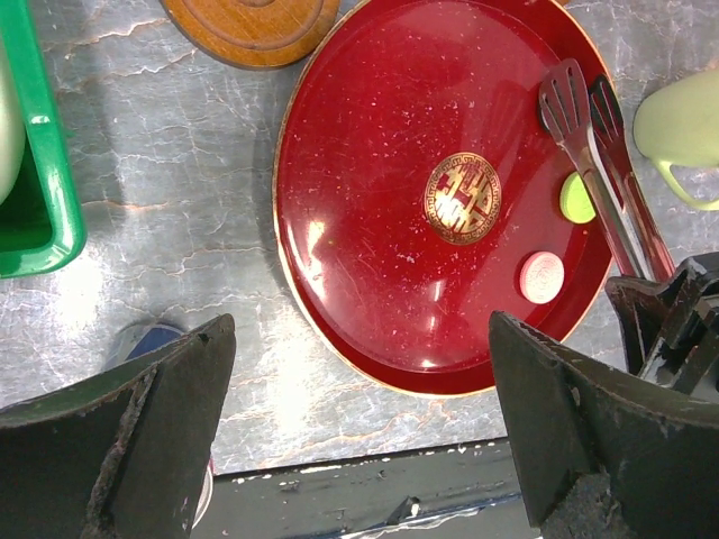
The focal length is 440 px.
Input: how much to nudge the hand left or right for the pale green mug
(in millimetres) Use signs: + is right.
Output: 260
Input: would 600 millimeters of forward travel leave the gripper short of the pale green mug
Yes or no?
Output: no
